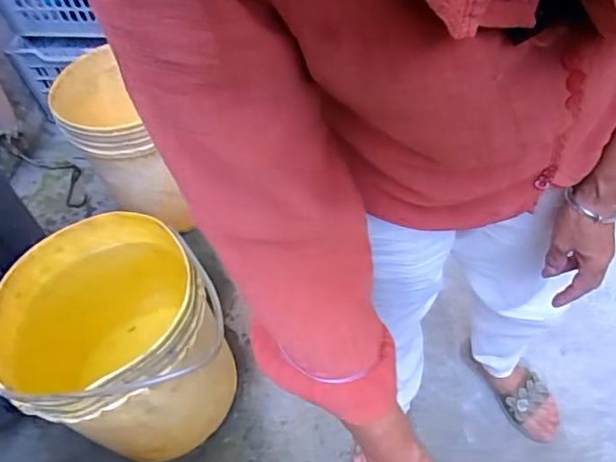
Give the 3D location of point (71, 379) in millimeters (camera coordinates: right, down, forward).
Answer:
(-370, 234, 921)

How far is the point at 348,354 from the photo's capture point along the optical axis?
0.386 meters

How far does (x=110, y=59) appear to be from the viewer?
1319mm

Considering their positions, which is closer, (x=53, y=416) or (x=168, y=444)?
(x=53, y=416)

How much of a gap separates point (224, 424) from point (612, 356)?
79.4cm

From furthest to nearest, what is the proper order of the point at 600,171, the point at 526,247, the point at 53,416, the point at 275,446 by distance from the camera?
the point at 275,446 > the point at 53,416 > the point at 526,247 > the point at 600,171

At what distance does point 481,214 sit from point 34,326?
2.422ft

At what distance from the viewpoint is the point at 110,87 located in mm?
1297

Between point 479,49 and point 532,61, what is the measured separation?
0.181 feet

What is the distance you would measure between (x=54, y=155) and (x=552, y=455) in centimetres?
142.8

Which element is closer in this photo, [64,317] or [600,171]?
[600,171]

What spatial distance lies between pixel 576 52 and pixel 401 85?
11.5cm

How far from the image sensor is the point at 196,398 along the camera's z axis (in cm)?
95.5

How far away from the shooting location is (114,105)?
4.256 ft

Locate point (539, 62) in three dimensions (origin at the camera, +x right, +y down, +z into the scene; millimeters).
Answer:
(132, -96, 284)

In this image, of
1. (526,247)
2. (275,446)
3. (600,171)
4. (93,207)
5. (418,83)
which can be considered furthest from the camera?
(93,207)

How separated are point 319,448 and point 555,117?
2.705ft

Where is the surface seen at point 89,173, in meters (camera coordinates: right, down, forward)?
(-0.576, -0.161, 1.513)

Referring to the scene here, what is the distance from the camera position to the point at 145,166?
112.4 centimetres

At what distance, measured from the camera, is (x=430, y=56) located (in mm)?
248

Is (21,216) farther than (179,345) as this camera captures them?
Yes

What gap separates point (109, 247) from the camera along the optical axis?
3.114 ft

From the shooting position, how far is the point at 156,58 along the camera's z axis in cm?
23.8
